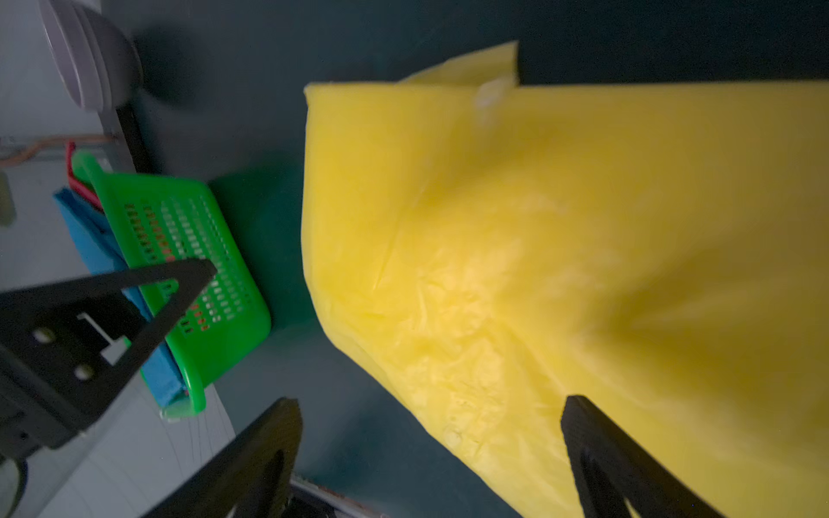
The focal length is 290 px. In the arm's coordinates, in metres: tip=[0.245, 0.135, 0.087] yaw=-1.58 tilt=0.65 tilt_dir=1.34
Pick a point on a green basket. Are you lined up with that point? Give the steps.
Green basket: pixel (162, 213)
Where the gripper would land, going straight down: (501, 336)
Offset right in the picture ≈ -0.342 m
Offset up in the picture ≈ 0.021 m
Picture right, in the arm's axes = (cos(yaw), sin(yaw)) = (cos(-1.58), sin(-1.58)) = (-0.009, -1.000)
Picture up, in the arm's axes = (-sin(yaw), cos(yaw)) = (1.000, -0.009)
Move = offset right · picture right + offset up · picture up = -0.342 · (-0.009, -1.000) + 0.021 · (1.000, -0.009) = (0.024, 0.342) m
Goal = tip + move = (0.245, 0.135) + (0.024, 0.342) = (0.269, 0.477) m
Distance to move = √(0.024² + 0.342²) = 0.343 m
Lined up (within 0.02 m)? 0.343 ≥ 0.02, so no
